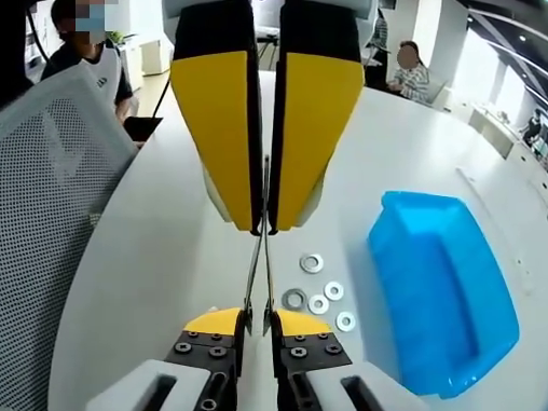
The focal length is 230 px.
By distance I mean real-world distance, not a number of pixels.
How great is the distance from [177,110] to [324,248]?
35.2cm

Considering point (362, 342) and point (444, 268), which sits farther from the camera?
point (444, 268)

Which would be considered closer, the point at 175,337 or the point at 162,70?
the point at 175,337

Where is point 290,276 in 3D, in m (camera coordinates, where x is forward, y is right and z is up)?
(0.171, 0.013, -0.055)

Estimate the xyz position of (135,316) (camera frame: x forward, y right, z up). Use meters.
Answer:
(0.128, -0.098, -0.080)

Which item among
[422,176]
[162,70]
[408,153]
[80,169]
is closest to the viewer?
[80,169]

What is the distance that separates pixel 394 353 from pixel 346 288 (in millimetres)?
69

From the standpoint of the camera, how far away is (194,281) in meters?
0.16

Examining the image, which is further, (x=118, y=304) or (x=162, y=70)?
(x=162, y=70)

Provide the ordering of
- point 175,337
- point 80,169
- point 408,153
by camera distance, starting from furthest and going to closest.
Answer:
point 408,153 → point 80,169 → point 175,337

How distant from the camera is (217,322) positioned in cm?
8.6

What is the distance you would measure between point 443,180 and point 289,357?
387 mm

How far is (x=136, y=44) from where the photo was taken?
2.26 metres

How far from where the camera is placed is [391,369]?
11.9 centimetres

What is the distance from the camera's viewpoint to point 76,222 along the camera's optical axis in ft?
0.57

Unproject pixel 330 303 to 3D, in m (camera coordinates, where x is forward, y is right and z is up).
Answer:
(0.158, 0.044, -0.074)

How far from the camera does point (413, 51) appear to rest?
1.38m

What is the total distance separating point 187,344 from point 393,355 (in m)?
0.15

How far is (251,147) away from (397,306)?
161 mm

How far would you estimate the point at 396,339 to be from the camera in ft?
0.44

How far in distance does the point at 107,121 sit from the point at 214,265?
0.23 metres

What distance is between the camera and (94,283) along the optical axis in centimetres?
13.6

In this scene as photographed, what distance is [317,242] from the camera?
197mm
